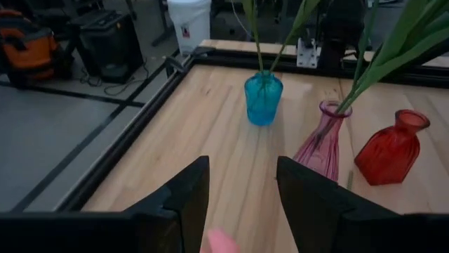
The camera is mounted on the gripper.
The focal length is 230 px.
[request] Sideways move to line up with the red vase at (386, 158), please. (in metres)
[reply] Roughly 0.213 metres right for the red vase at (386, 158).
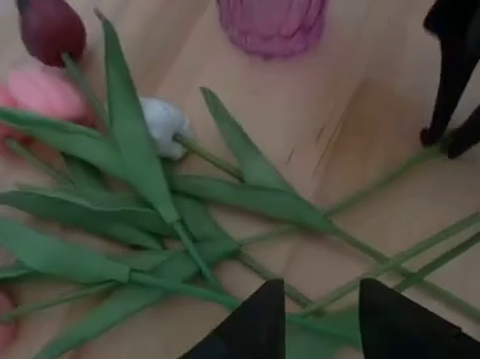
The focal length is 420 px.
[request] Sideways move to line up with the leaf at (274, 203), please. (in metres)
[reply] Roughly 0.017 metres left for the leaf at (274, 203).
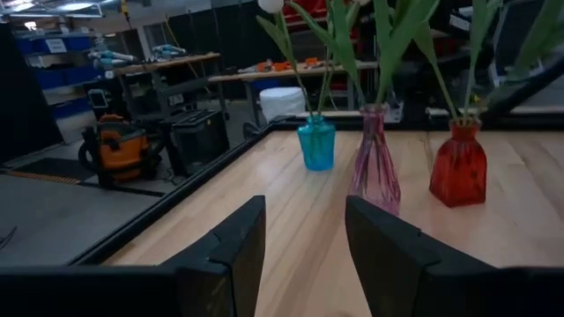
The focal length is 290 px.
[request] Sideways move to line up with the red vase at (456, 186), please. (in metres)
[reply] Roughly 0.211 metres right for the red vase at (456, 186).
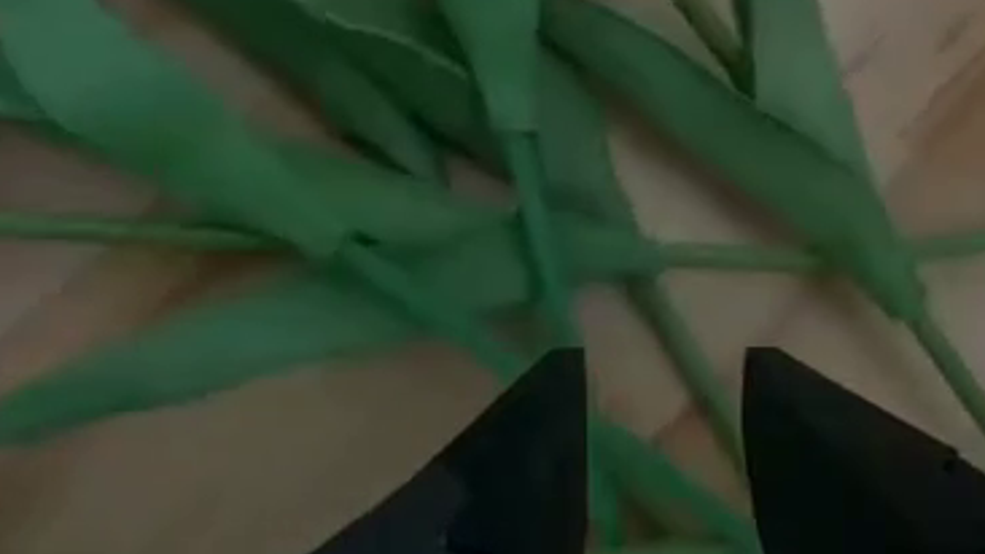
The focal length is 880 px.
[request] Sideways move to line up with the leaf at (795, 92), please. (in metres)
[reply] Roughly 0.025 metres right for the leaf at (795, 92).
